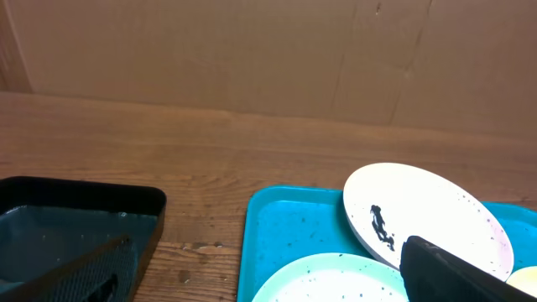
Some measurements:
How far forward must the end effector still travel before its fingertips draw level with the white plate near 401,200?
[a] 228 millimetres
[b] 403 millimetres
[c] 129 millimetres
a
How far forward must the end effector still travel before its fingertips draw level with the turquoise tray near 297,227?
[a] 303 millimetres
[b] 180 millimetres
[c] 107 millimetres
b
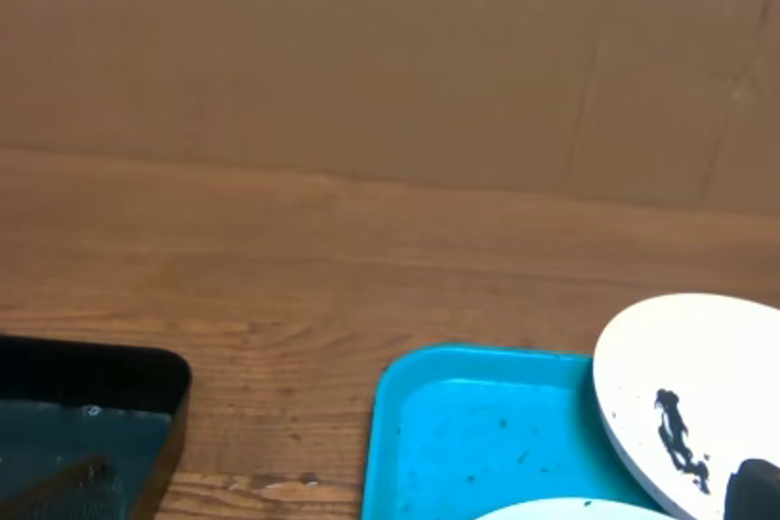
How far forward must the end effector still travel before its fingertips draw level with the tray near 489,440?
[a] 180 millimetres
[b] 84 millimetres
a
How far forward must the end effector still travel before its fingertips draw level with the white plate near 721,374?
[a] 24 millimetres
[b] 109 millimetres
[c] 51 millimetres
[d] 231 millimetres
d
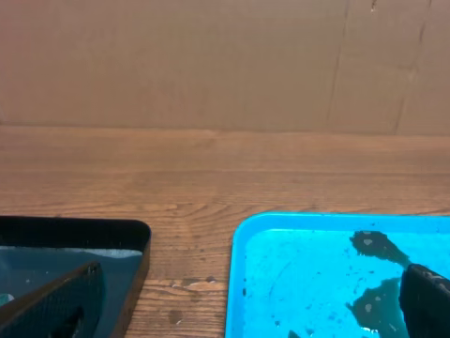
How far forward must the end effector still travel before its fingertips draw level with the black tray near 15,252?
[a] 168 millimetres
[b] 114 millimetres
a
